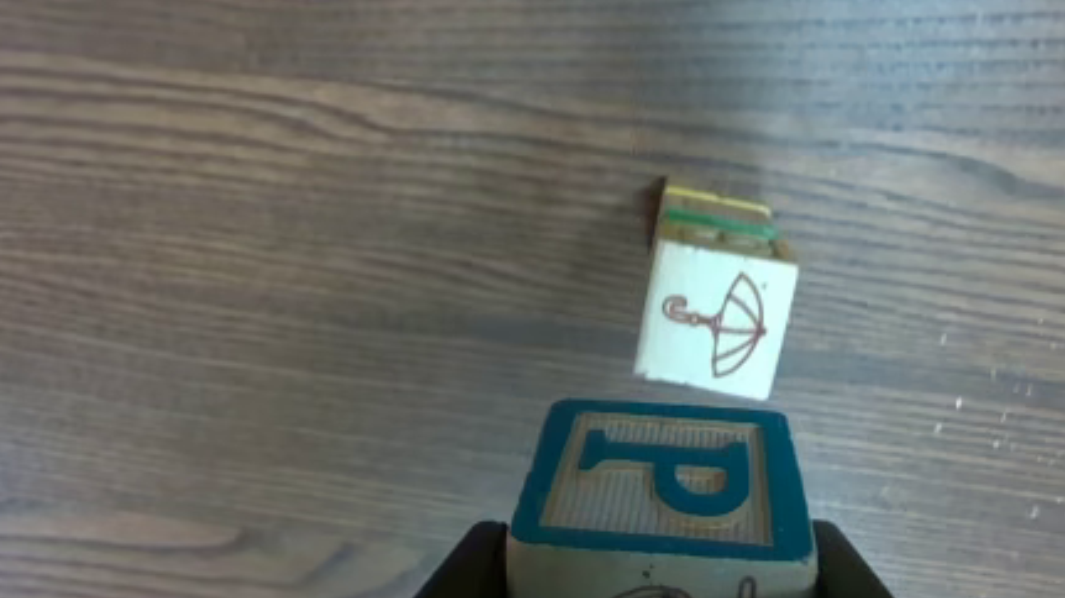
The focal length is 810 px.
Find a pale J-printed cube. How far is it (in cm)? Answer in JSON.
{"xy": [660, 532], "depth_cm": 8.0}
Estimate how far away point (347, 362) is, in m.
0.273
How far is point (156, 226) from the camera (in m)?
0.265
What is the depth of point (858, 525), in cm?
27.5
